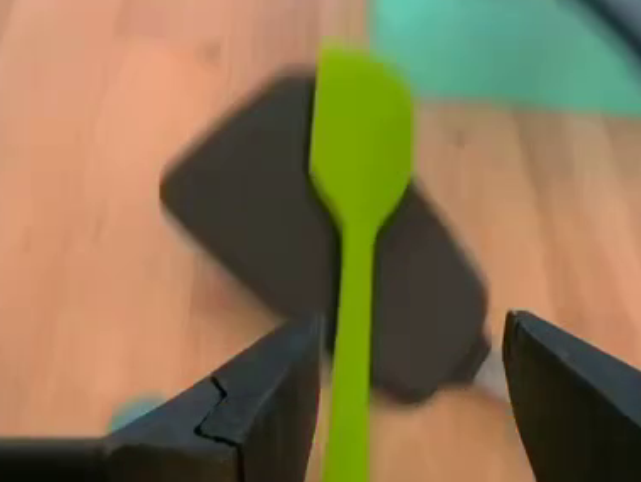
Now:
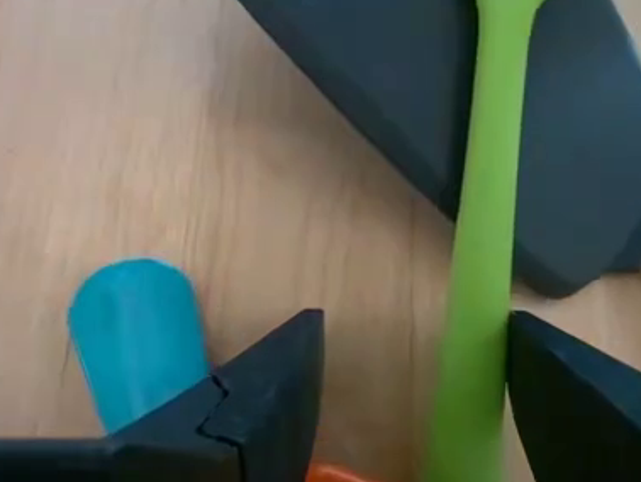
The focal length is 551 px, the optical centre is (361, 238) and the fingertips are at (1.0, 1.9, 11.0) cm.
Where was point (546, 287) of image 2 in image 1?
[403, 394]
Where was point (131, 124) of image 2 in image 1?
[142, 319]
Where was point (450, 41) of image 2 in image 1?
[325, 257]
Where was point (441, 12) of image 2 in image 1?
[319, 239]
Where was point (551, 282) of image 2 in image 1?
[405, 391]
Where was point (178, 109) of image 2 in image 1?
[170, 308]
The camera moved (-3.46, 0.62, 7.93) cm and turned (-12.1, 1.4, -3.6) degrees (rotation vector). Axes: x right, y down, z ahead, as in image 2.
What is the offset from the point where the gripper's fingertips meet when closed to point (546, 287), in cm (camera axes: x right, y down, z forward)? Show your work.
Same point in image 1: (403, 394)
Lens distortion: small
Without the rotation = (403, 394) rotated by (12.1, -1.4, 3.6) degrees = (382, 275)
Shift in x = 382 − 546 = -164 px
Pixels from centre = 382 − 361 = 21 px
Depth = (focal length × move right − pixels from centre × move ahead) / shift = (551 × (-3.46) − 21 × 7.93) / (-164) = (-1906.46 − 166.53) / (-164) = -2072.99 / (-164) = 12.6 cm
Right of the camera = (x − centre x) × depth / focal length = (546 − 361) × 12.6 / 551 = 4.2 cm
Down from the camera = (y − centre y) × depth / focal length = (287 − 238) × 12.6 / 551 = 1.1 cm
From the fingertips = (right, down, depth) − fingertips = (4.2, 1.1, 12.6) − (1.0, 1.9, 11.0) = (3.2, -0.8, 1.6) cm
Between the fingers? no
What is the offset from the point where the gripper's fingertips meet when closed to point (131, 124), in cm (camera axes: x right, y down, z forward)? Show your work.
Same point in image 1: (142, 319)
Lens distortion: small
Without the rotation = (142, 319) rotated by (12.1, -1.4, 3.6) degrees = (127, 188)
Shift in y = 188 − 124 = 64 px
Pixels from centre = 188 − 238 = -50 px
Depth = (focal length × move down − pixels from centre × move ahead) / shift = (551 × 0.62 − (-50) × 7.93) / 64 = (341.62 − (-396.5)) / 64 = 738.12 / 64 = 11.5 cm
Right of the camera = (x − centre x) × depth / focal length = (131 − 361) × 11.5 / 551 = -4.8 cm
Down from the camera = (y − centre y) × depth / focal length = (124 − 238) × 11.5 / 551 = -2.4 cm
From the fingertips = (right, down, depth) − fingertips = (-4.8, -2.4, 11.5) − (1.0, 1.9, 11.0) = (-5.8, -4.3, 0.5) cm
Between the fingers? no
